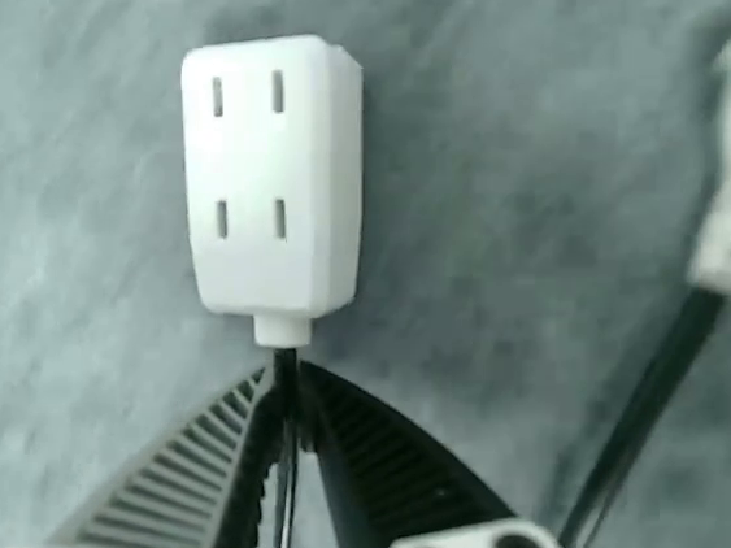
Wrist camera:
> Who's closer to the camera, the spot at (678, 111) or the spot at (340, 329)?
spot at (678, 111)
> Who's closer to the camera, the spot at (69, 162) or the spot at (700, 390)?
spot at (700, 390)
> Who's closer to the camera, the spot at (399, 381) or the spot at (255, 262)?
spot at (255, 262)
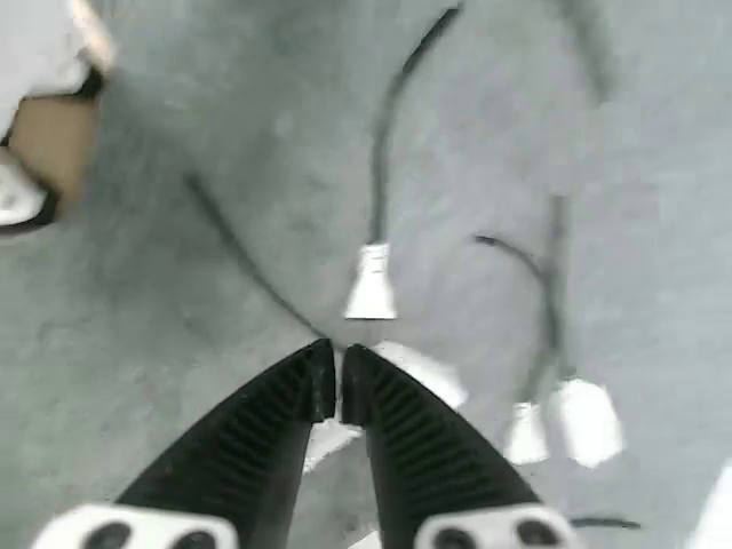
> Who's closer to the camera, the spot at (249, 402) or the spot at (629, 455)?
spot at (249, 402)
> Who's closer to the camera, the spot at (273, 277) or the spot at (700, 456)?
spot at (273, 277)
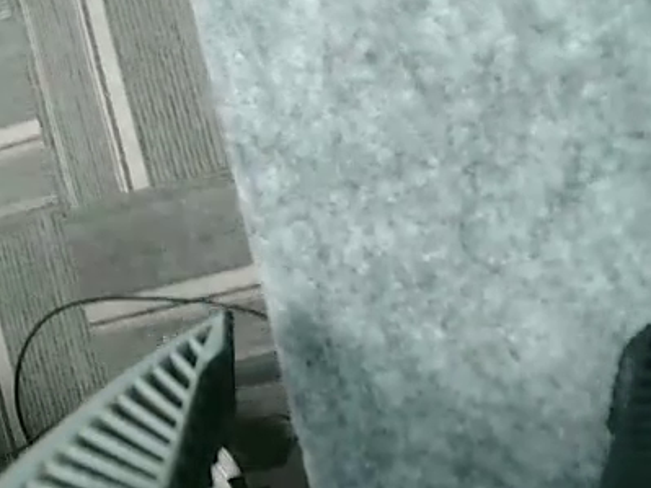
> Who's closer to the camera, the spot at (41, 284) or the spot at (454, 116)?
spot at (454, 116)
> Who's closer to the camera, the spot at (72, 281) or the spot at (59, 477)?
spot at (59, 477)
